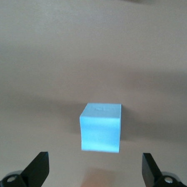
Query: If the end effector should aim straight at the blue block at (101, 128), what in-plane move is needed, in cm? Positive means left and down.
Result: [-0.2, -0.5]
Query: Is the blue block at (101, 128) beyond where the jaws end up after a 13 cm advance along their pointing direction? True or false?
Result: false
